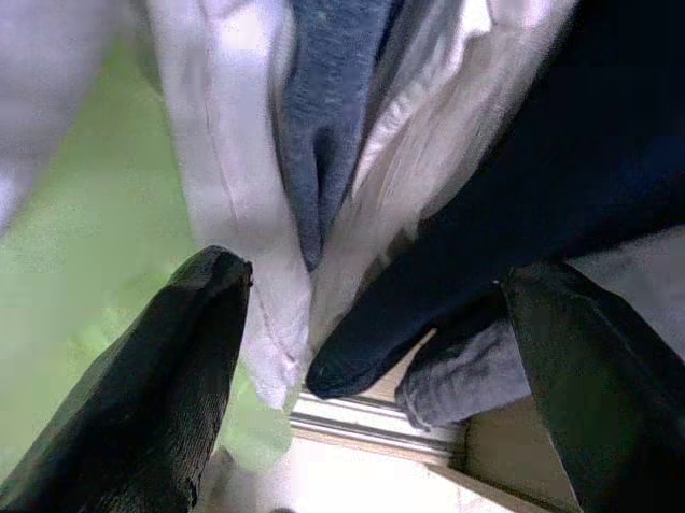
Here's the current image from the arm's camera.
> I need the actual distance from point x=214, y=408 to point x=311, y=436, not the on-screen one.
Options: 60.4 cm | 197.0 cm | 89.6 cm | 132.8 cm
60.4 cm
> I need to know: is point x=441, y=407 nearer the camera than point x=214, y=408 is?
Options: Yes | No
No
> Point x=311, y=436: how much farther than point x=493, y=150?
Options: 25.8 cm | 49.8 cm
49.8 cm
> Give the depth of point x=458, y=55 relative to the camera.
Options: 22.0 cm | 10.9 cm
10.9 cm
> So which is further, point x=306, y=422 or point x=355, y=487?
Options: point x=355, y=487 | point x=306, y=422
point x=355, y=487
